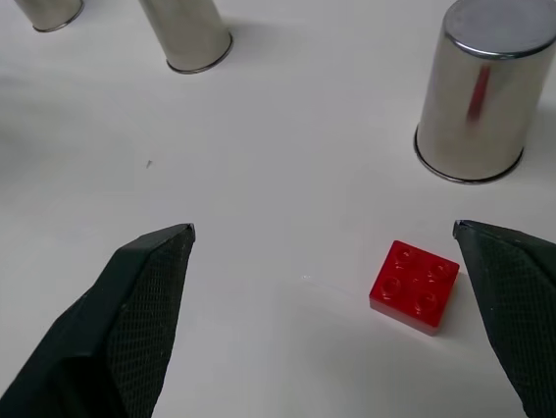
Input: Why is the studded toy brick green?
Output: It is red, not green.
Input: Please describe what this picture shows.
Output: The picture shows a red toy brick with round studs lying on a white surface between two black gripper fingers, with several shiny metallic cylinders standing nearby.
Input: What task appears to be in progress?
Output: Apparently grasping a small toy brick.
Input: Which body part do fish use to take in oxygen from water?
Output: Most fish use their gills to take in oxygen from water.
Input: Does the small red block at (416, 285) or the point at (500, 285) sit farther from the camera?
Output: the small red block at (416, 285)
